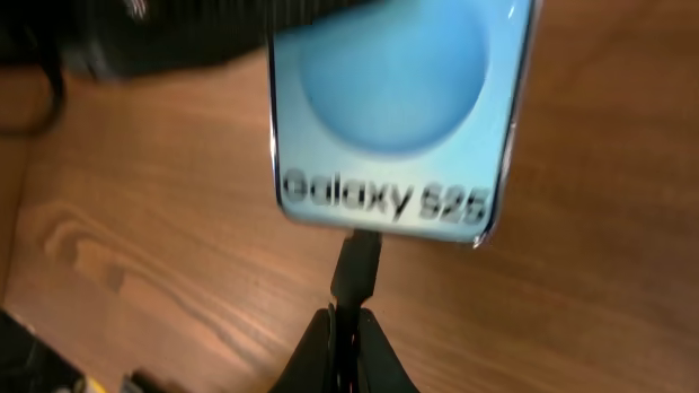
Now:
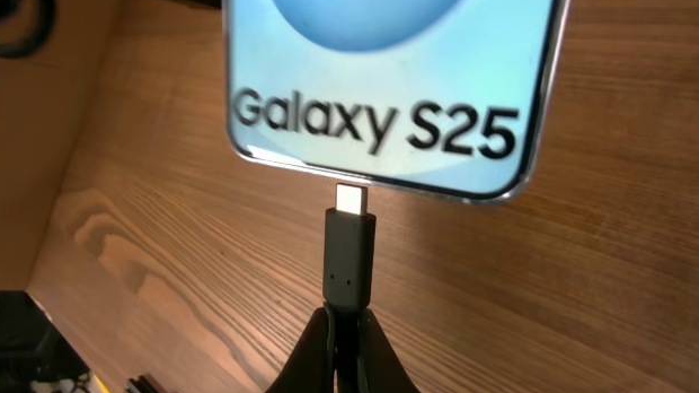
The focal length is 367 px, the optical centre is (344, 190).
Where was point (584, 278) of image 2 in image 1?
[524, 224]
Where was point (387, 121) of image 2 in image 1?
moved
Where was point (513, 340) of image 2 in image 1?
[468, 287]
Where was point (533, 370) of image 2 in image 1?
[487, 311]
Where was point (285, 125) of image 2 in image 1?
moved
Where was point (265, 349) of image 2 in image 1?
[250, 329]
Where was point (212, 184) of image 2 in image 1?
[177, 178]
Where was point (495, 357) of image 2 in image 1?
[454, 304]
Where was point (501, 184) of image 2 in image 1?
moved
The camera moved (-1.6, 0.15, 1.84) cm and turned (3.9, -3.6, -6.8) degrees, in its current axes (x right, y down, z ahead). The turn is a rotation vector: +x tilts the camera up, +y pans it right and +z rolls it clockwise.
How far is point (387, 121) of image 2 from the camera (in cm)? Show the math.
Same point in image 1: it moved, so can't triangulate
Depth by eye ≈ 7.5 cm
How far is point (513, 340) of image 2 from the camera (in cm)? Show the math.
Same point in image 1: (468, 287)
Lens distortion: small
With the camera's turn undone = (468, 287) rotated by (-3.9, 3.6, 6.8) degrees = (483, 333)
Shift in x = 483 - 513 = -30 px
Pixels from centre = 483 - 344 = 139 px
Depth = (focal length * move right - pixels from centre * move ahead) / shift = (367 * (-1.6) - 139 * 1.84) / (-30) = (-587.2 - 255.76) / (-30) = -842.96 / (-30) = 28.1 cm
